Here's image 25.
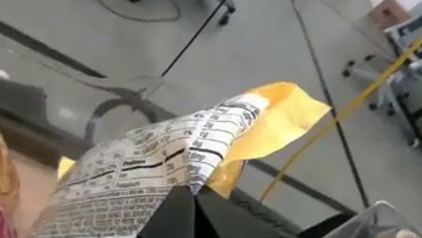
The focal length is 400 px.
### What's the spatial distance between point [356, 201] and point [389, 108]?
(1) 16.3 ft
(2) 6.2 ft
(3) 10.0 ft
(2)

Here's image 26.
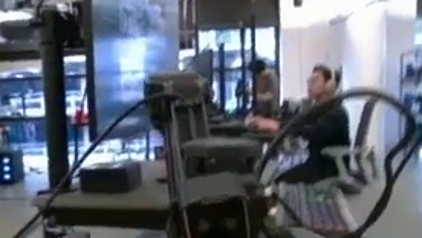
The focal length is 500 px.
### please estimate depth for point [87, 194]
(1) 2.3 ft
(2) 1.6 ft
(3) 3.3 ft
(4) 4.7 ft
(3)

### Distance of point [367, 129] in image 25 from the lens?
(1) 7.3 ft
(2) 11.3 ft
(2)

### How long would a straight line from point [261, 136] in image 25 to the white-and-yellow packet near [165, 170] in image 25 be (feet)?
0.1 ft

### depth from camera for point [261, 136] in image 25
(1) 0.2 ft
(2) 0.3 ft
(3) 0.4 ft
(3)

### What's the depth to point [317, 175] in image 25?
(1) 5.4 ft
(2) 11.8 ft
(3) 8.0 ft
(3)

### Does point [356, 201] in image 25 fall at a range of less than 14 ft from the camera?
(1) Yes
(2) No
(1)

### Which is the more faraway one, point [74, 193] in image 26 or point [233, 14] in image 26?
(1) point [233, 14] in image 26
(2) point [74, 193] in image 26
(1)

